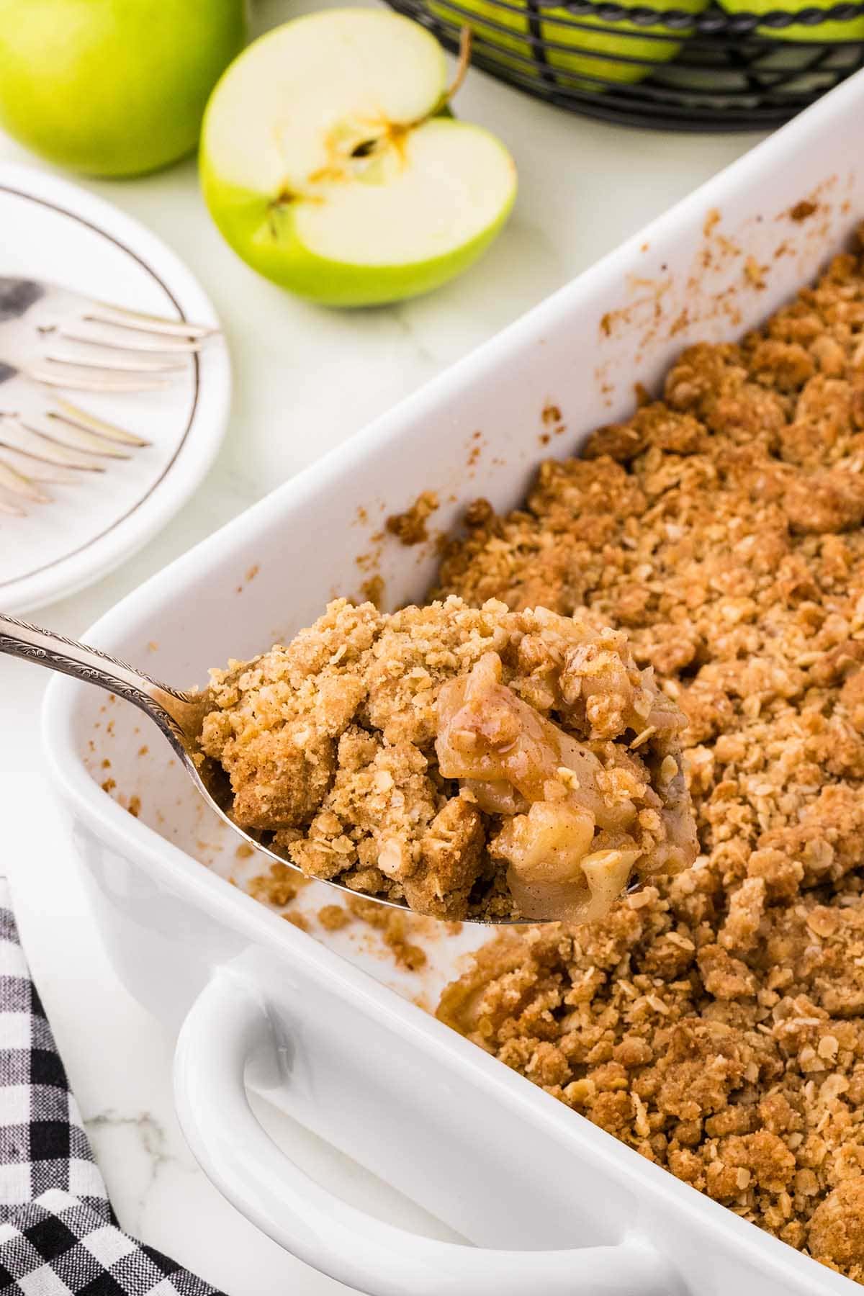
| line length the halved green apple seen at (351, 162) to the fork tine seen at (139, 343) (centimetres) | 7.1 |
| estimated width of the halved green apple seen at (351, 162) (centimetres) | 7.3 |
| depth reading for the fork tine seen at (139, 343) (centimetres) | 55.6 |
